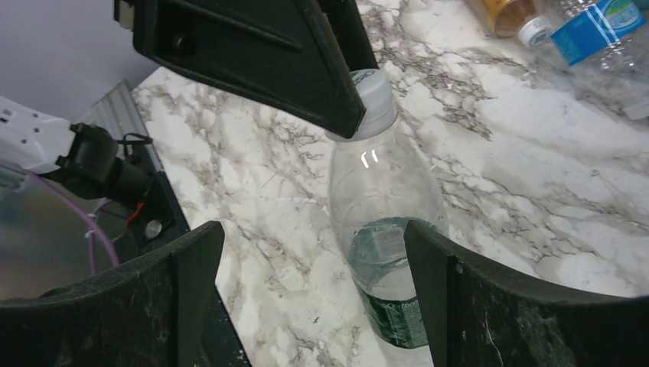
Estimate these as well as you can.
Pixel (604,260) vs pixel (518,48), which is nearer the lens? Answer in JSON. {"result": "pixel (604,260)"}
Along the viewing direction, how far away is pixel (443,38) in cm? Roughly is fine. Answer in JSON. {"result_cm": 45}
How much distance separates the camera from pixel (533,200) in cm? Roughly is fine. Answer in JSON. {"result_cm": 34}
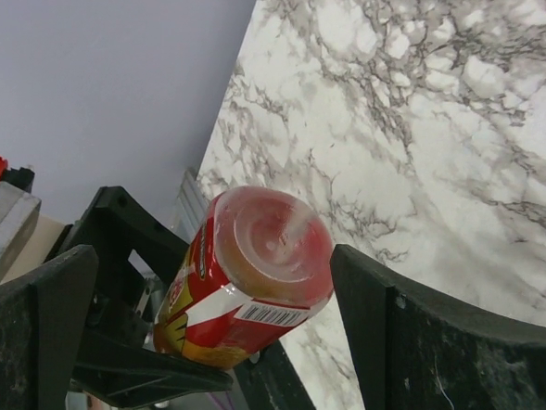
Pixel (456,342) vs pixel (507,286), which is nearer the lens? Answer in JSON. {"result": "pixel (456,342)"}
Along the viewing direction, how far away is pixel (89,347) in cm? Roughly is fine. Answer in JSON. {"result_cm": 22}
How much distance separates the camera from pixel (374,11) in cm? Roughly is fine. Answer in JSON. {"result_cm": 40}
